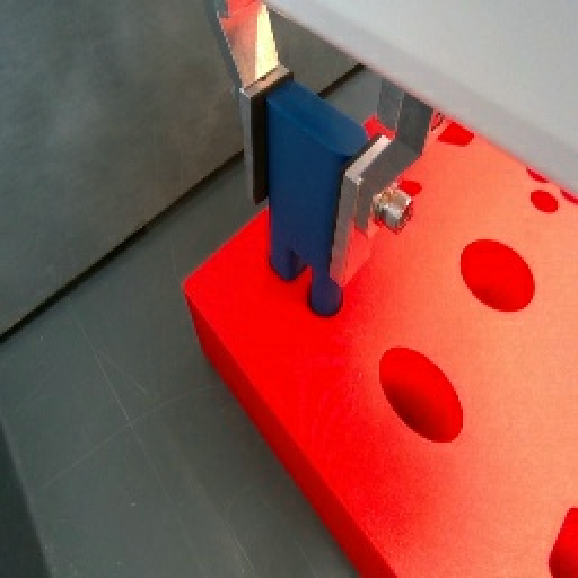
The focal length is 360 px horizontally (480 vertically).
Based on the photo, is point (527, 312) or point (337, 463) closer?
point (337, 463)

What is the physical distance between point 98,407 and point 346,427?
0.477ft

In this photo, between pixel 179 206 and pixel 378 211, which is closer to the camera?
pixel 378 211

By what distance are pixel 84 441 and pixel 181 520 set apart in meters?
0.067

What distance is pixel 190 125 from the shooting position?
0.275m

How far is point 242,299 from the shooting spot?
175 mm

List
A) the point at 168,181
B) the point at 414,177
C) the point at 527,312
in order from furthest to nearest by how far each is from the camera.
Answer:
the point at 168,181 → the point at 414,177 → the point at 527,312

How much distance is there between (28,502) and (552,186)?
12.49 inches

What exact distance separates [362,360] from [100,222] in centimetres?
19.5

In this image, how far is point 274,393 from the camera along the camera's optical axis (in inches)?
5.97

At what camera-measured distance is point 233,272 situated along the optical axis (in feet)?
0.600

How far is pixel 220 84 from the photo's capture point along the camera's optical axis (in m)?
0.285

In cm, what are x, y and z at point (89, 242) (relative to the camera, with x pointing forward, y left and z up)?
(24.3, 13.4, 2.5)

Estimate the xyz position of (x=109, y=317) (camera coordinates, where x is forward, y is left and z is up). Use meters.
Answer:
(0.232, 0.114, -0.013)

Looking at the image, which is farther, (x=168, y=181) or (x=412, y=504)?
(x=168, y=181)

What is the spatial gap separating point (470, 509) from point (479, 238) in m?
0.107

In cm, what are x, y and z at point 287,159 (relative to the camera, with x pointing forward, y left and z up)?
(13.4, -0.2, 3.8)

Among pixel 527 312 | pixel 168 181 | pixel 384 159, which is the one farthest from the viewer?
pixel 168 181

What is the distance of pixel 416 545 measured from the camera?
0.124 m

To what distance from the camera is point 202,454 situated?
0.621ft

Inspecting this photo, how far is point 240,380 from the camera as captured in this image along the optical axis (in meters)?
0.169

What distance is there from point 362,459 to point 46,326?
0.210 metres

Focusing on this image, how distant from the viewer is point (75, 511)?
0.178 meters
